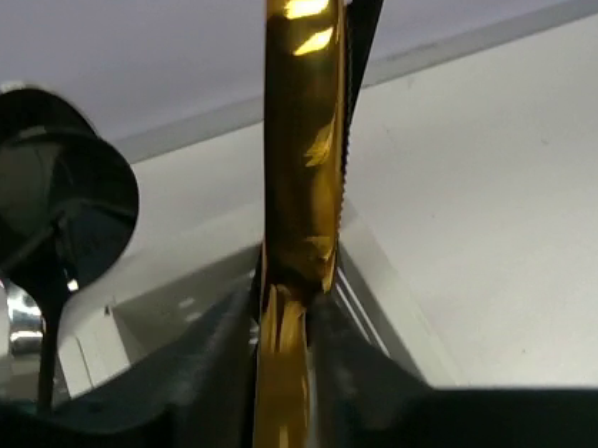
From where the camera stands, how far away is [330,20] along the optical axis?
0.11m

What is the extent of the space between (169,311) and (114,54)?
215 millimetres

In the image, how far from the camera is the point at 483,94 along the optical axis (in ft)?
1.28

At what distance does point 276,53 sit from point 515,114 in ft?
1.02

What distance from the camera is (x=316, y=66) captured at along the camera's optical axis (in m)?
0.11

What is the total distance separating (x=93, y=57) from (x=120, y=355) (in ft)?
0.77

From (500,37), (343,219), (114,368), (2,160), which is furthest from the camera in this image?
(500,37)

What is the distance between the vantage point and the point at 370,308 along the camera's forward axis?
6.79 inches

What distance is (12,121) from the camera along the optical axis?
0.12 m

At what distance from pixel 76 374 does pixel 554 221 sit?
28.4 centimetres

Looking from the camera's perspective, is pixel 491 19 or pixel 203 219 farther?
pixel 491 19

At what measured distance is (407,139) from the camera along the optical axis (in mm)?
370

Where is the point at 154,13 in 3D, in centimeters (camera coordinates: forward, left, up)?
(32.8, 8.4, 12.3)

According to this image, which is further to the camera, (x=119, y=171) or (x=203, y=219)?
(x=203, y=219)

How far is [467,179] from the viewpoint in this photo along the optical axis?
351mm

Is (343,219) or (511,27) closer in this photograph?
(343,219)

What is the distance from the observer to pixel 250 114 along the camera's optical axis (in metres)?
0.39

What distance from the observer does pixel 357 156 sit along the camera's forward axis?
36.3 centimetres

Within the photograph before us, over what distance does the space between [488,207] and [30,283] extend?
270 mm

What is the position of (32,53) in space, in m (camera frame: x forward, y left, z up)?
(0.317, 0.151, 0.097)

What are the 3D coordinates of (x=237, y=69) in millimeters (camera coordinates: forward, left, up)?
(382, 42, 105)

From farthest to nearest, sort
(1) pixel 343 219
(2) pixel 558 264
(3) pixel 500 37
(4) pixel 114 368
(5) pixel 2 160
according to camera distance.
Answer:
1. (3) pixel 500 37
2. (2) pixel 558 264
3. (1) pixel 343 219
4. (4) pixel 114 368
5. (5) pixel 2 160

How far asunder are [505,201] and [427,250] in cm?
6.2
